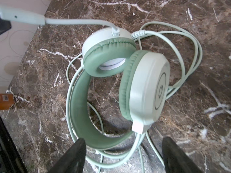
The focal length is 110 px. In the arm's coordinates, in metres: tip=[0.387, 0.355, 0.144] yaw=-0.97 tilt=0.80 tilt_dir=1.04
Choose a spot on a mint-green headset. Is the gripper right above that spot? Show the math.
Mint-green headset: pixel (147, 87)
Spot straight below the gripper: (141, 130)
Offset right in the picture ~ 0.017 m
Offset up in the picture ~ 0.048 m
Picture right, in the arm's axes = (cos(yaw), sin(yaw)) = (cos(-0.97), sin(-0.97)) = (0.565, -0.825)
Picture up, in the arm's axes = (-sin(yaw), cos(yaw)) = (0.825, 0.565)
Move = offset right * picture right + offset up * picture up = 0.017 * (0.565, -0.825) + 0.048 * (0.825, 0.565) = (0.049, 0.013) m
Goal = tip + move = (0.387, 0.355) + (0.049, 0.013) = (0.436, 0.368) m
Distance to move = sqrt(0.049**2 + 0.013**2) = 0.051 m
Lined up (within 0.02 m)? 0.051 >= 0.02, so no
